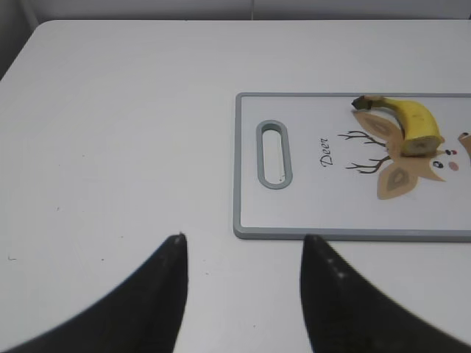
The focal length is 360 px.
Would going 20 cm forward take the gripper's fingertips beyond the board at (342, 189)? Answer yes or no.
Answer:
No.
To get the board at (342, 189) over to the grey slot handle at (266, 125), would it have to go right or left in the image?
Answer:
Left.
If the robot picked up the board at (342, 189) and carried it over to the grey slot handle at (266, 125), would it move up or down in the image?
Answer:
Up.
